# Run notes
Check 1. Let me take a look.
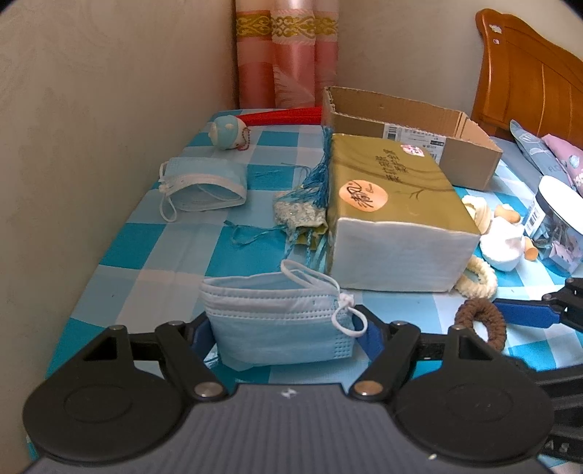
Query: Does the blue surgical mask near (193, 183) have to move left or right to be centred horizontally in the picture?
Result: Right
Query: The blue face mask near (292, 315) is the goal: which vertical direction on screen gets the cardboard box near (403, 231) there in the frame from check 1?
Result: Down
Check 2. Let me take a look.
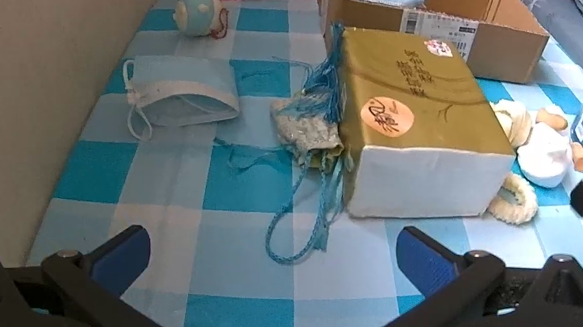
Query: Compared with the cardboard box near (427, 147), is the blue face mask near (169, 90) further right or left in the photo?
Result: Left
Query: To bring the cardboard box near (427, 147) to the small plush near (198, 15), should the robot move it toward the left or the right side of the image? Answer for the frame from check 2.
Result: Left
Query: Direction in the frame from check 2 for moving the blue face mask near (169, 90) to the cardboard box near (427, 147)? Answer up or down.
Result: Down
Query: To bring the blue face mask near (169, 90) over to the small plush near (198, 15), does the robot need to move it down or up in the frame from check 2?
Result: Up
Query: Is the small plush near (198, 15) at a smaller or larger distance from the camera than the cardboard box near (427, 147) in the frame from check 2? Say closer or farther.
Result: Farther
